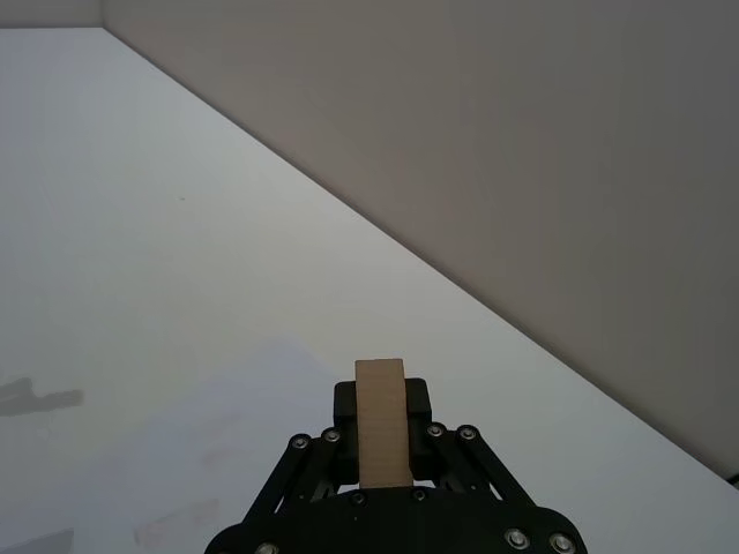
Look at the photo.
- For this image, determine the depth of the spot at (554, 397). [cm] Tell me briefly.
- Seen from the camera, the spot at (554, 397) lies at a depth of 36.0 centimeters.
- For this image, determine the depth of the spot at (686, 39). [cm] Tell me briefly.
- Seen from the camera, the spot at (686, 39) lies at a depth of 26.3 centimeters.
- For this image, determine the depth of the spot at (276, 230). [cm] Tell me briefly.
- Seen from the camera, the spot at (276, 230) lies at a depth of 43.3 centimeters.
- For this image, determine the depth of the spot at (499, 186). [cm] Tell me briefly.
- Seen from the camera, the spot at (499, 186) lies at a depth of 37.7 centimeters.
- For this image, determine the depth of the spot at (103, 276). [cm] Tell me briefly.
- Seen from the camera, the spot at (103, 276) lies at a depth of 35.2 centimeters.
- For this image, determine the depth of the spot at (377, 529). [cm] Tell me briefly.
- Seen from the camera, the spot at (377, 529) lies at a depth of 10.8 centimeters.
